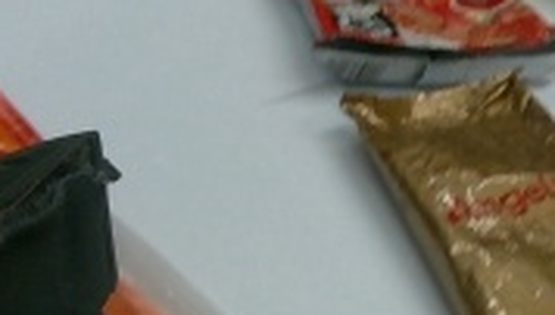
depth check: the spot at (54, 260) beyond the spot at (229, 247)? (yes/no)
Answer: no
Of the spot at (500, 98) and the spot at (45, 288), which one is farther from the camera?
Answer: the spot at (500, 98)
Checking: how far is the spot at (325, 38) from my camera right now?
Answer: 322 mm
